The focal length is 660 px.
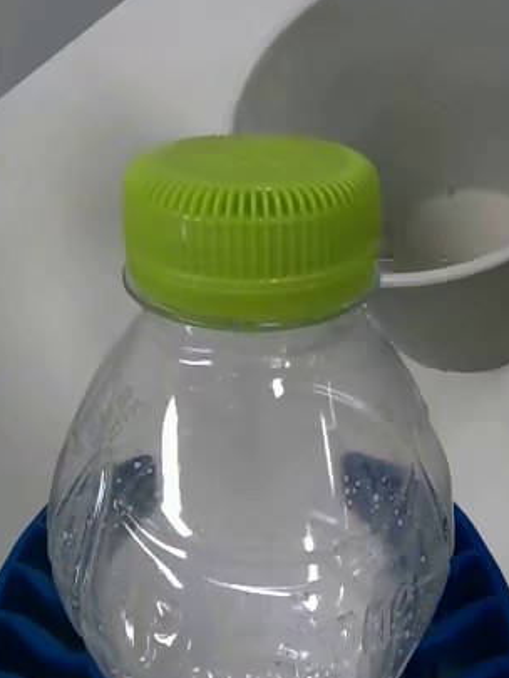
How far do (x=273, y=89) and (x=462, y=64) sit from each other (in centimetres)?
13.1

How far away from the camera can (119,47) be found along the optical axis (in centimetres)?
78.2

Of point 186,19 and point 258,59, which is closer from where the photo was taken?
point 258,59

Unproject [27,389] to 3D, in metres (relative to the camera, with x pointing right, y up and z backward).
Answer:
(-0.224, -0.048, -0.657)

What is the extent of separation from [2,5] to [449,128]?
1.457 m

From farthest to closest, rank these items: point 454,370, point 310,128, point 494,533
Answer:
point 454,370, point 494,533, point 310,128

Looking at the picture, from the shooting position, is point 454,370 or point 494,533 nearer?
point 494,533

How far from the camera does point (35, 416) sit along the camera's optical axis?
64.0cm

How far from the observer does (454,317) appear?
34.7 centimetres

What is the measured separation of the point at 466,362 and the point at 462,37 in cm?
21.7

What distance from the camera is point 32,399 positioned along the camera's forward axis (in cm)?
64.9

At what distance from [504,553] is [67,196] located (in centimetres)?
55.6

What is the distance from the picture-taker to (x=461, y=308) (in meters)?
0.330

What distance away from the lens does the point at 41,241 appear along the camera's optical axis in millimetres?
721

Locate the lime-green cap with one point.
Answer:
(251, 230)

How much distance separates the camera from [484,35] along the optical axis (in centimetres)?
38.3

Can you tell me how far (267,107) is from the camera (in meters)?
0.386

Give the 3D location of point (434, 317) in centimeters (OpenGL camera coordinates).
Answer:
(9.3, 1.2, -34.3)
